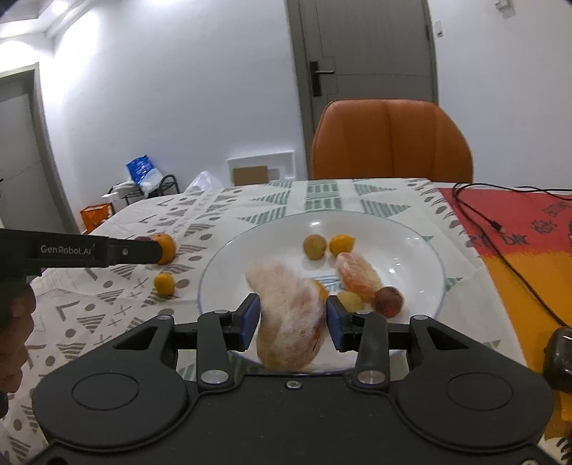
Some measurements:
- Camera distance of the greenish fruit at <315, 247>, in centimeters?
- Maybe 28 centimeters.
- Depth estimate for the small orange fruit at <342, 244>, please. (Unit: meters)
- It's about 0.27 meters away.
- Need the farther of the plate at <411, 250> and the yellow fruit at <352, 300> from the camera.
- Probably the plate.
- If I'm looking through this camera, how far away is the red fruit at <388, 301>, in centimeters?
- About 19 centimeters.
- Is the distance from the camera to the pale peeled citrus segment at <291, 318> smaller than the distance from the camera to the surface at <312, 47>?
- yes
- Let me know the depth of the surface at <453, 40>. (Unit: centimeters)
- It's roughly 92 centimeters from the lens.
